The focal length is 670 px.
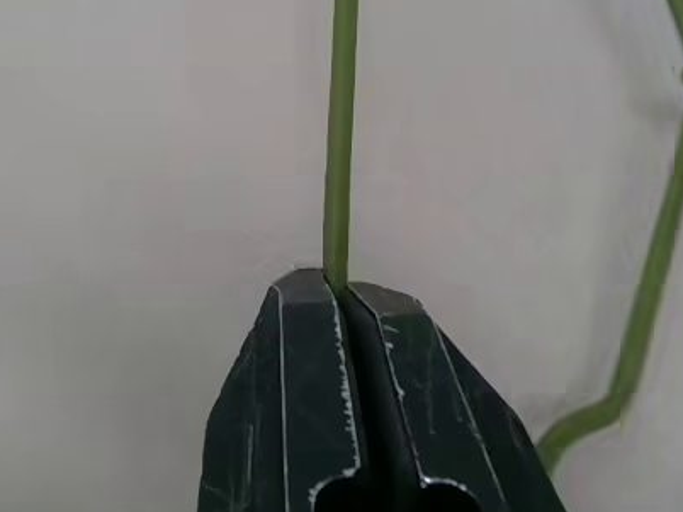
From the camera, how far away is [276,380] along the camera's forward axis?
0.218ft

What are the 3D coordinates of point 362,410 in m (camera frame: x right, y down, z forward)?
(0.002, 0.016, 0.069)

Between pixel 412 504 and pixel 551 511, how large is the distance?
0.01 m

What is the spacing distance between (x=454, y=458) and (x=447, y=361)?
1.2 centimetres

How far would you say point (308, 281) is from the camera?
0.08 metres

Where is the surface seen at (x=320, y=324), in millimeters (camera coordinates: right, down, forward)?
(-2, 7, 74)

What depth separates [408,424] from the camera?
6.3 centimetres

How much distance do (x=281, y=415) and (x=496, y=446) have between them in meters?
0.02

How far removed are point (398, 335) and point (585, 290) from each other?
0.08m

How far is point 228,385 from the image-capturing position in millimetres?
70

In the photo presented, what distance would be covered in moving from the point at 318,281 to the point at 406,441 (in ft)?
0.09

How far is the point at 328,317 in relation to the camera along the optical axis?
75 millimetres

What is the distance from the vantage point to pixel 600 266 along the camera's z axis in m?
0.14

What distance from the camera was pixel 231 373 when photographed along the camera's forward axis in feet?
0.23

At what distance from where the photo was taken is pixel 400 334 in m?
0.07

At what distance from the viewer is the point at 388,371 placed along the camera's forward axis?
69 millimetres

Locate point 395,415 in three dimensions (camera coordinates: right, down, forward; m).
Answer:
(0.005, 0.015, 0.065)
